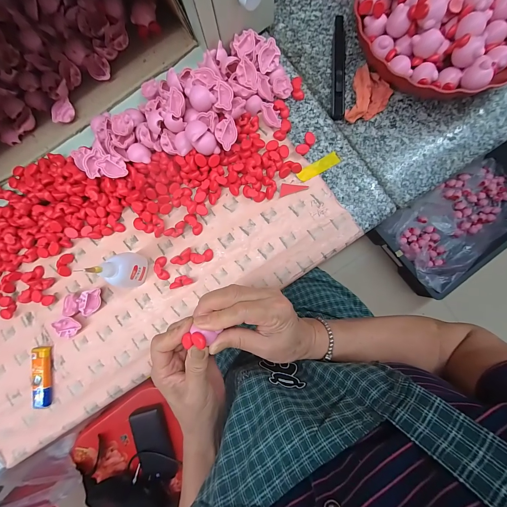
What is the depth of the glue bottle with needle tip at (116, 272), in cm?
29.9
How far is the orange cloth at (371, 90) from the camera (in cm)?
33.5
